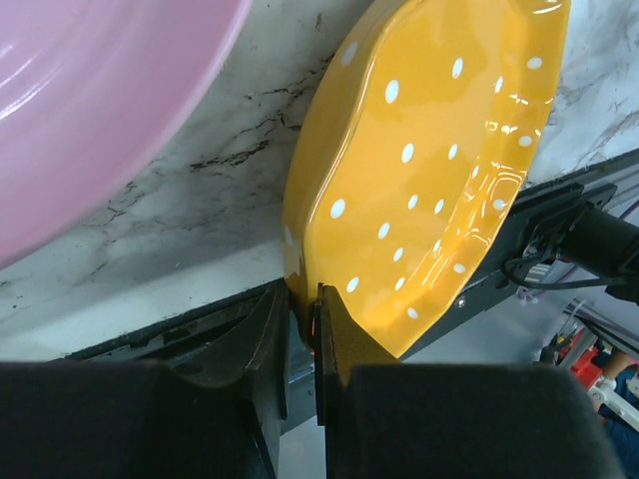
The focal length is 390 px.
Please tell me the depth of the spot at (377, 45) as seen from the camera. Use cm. 11.3 centimeters
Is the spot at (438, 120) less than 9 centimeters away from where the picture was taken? no
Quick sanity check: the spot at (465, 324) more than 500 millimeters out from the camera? no
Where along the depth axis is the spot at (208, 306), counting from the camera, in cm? 17.5 centimeters
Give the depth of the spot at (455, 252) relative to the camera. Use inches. 9.6 inches
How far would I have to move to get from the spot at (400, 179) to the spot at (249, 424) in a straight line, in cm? 14.1 centimeters
